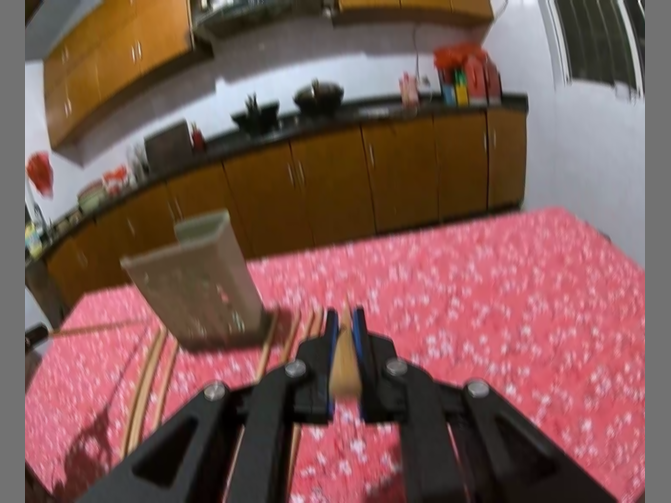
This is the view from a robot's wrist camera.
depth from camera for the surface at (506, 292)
Roughly 0.9 feet.

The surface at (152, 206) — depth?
Roughly 4.2 feet.

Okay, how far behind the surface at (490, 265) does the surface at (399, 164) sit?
Roughly 3.4 feet.

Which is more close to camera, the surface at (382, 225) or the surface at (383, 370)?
The surface at (383, 370).

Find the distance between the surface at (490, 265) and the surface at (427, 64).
Roughly 6.3 feet.

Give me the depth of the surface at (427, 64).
Roughly 5.0 feet.

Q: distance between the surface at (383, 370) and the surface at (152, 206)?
Roughly 5.5 feet.

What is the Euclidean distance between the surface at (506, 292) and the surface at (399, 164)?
Roughly 4.0 feet.

